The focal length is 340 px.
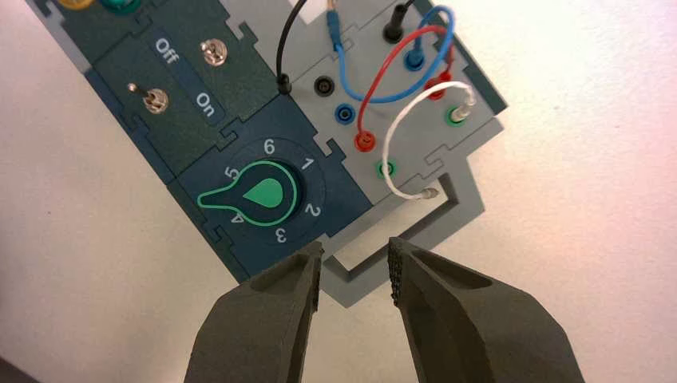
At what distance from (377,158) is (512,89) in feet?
0.532

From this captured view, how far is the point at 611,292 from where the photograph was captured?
30.3 cm

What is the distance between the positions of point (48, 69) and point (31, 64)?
0.018 m

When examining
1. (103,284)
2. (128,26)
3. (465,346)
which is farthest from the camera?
(103,284)

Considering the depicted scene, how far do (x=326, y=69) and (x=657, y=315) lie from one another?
0.359 meters

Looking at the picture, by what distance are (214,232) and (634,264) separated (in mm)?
359

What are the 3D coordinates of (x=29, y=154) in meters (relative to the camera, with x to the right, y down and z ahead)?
(-0.307, -0.039, 0.339)

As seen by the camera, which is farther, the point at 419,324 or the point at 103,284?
the point at 103,284

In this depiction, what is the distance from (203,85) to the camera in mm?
232

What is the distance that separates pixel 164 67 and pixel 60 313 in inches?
11.64

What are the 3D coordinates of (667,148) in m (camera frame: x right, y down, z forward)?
(0.288, -0.039, 0.291)

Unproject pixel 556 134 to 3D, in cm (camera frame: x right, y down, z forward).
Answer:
(19.7, -5.2, 29.7)

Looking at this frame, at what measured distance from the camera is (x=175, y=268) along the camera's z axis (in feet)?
1.101

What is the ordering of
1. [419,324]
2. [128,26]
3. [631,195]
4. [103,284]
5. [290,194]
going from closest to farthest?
[419,324] < [290,194] < [128,26] < [631,195] < [103,284]

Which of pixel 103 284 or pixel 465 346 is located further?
pixel 103 284

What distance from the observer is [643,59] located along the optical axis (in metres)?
0.287

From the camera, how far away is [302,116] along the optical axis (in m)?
0.229

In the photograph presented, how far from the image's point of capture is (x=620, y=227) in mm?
298

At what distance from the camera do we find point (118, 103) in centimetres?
23.8

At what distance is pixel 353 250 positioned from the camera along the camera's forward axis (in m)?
0.314

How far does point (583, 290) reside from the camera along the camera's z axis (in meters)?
0.305

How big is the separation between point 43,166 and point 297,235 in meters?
0.293

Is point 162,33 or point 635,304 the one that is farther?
point 635,304
